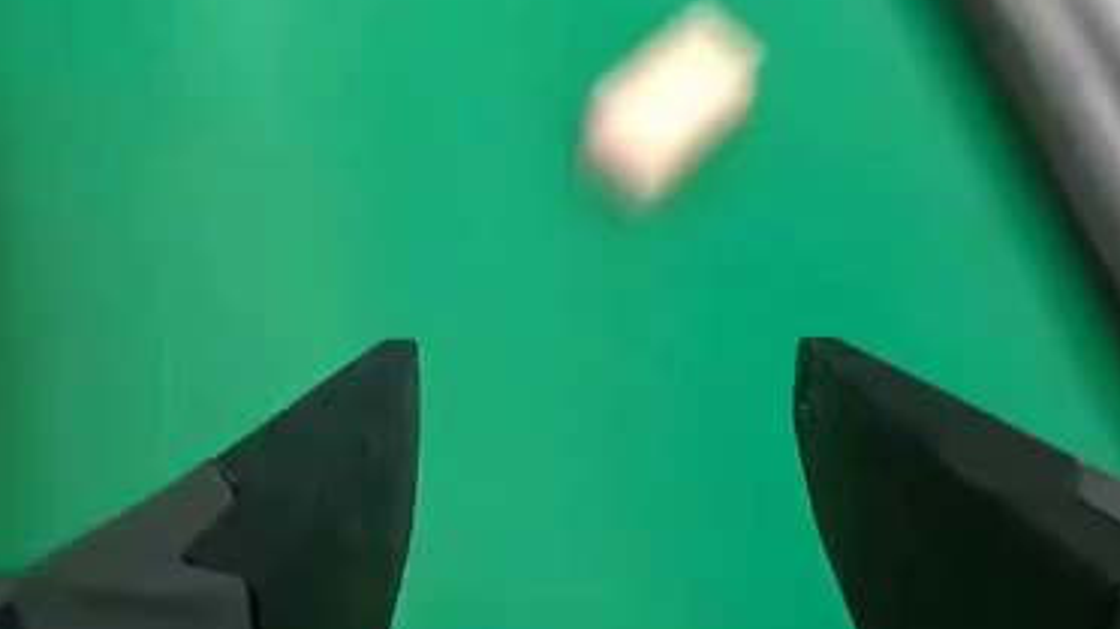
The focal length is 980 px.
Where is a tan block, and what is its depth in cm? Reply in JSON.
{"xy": [672, 100], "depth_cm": 31.5}
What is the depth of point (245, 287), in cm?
27.7
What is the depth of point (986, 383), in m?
0.30
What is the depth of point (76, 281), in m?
0.27
